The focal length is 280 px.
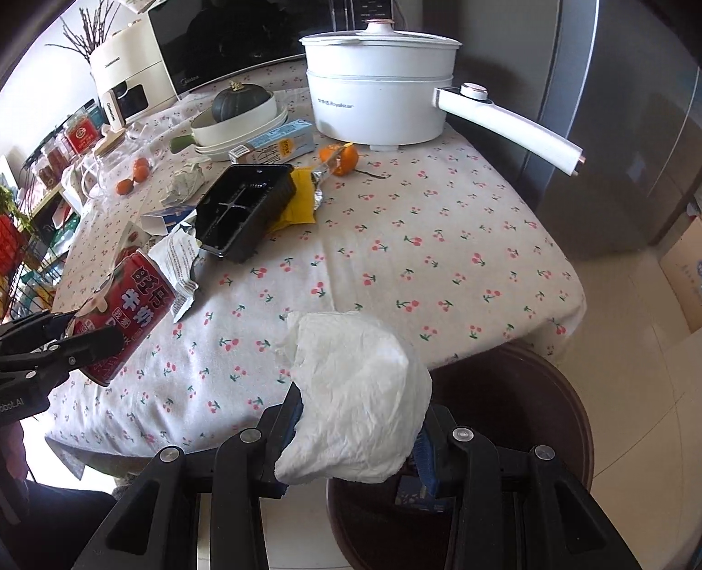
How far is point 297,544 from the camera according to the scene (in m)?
0.336

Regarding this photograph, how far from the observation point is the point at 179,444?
19.3 centimetres

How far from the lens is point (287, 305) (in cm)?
23.3

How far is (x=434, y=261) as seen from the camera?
9.94 inches

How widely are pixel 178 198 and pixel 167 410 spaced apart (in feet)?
0.951

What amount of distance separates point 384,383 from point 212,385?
17.9 centimetres

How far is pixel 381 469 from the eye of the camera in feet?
0.236

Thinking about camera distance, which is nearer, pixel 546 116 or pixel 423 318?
pixel 423 318

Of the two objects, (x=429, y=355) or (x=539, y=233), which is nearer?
(x=429, y=355)

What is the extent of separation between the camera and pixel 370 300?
0.231 meters

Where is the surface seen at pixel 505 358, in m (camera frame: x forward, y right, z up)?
(0.233, 0.149, -0.068)

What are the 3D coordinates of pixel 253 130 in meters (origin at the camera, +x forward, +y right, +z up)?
(0.359, -0.145, 0.235)

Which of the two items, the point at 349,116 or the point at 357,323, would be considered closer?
the point at 357,323

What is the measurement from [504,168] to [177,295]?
572mm

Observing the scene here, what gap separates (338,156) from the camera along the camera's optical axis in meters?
0.314

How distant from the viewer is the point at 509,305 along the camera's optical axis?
0.219 m

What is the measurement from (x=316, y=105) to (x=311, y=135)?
2.22 inches

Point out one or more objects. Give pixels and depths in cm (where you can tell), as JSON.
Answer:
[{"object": "crumpled white tissue", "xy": [360, 392], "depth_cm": 7.8}, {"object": "dark brown bin", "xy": [538, 424], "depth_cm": 23.6}, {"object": "fridge", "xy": [629, 128]}]
